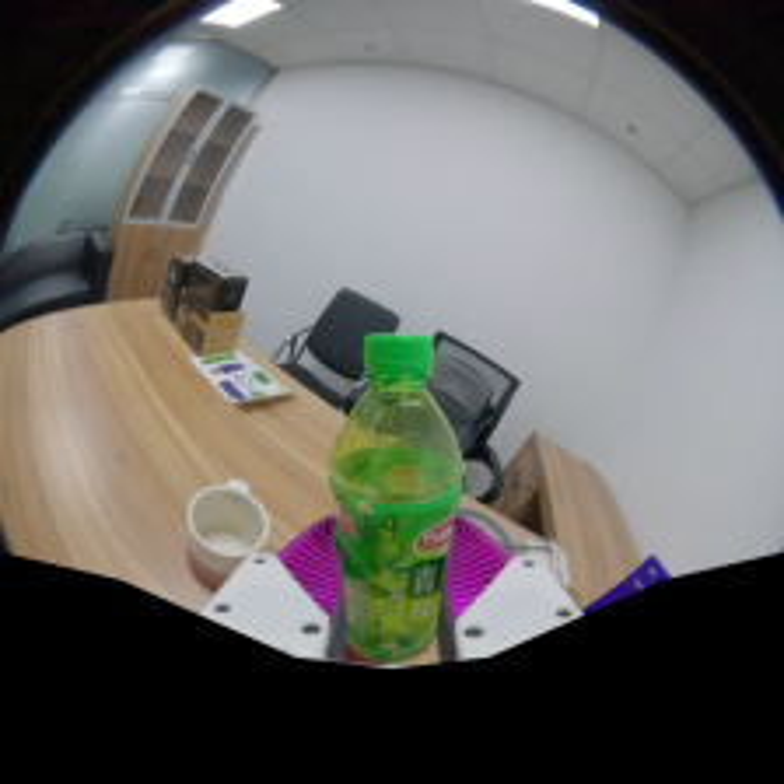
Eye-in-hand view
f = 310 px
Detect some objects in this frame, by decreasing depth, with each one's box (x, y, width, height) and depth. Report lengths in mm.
black office chair: [273, 287, 126, 123]; 1469 mm
black office chair: [427, 332, 91, 172]; 1090 mm
wooden side cabinet: [494, 434, 146, 172]; 751 mm
cardboard box: [175, 290, 70, 67]; 495 mm
black box: [186, 259, 62, 53]; 468 mm
white mug: [186, 480, 84, 108]; 248 mm

